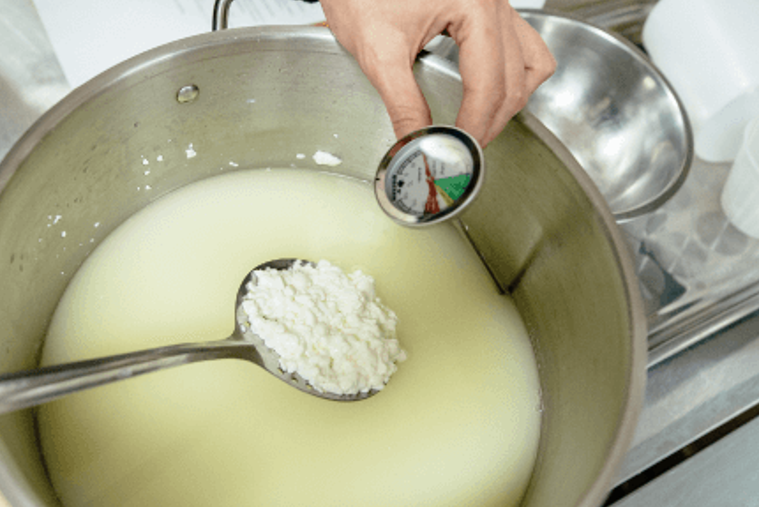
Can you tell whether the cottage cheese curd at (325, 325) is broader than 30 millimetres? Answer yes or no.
Yes
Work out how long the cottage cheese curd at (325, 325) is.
It comes to about 93 millimetres.
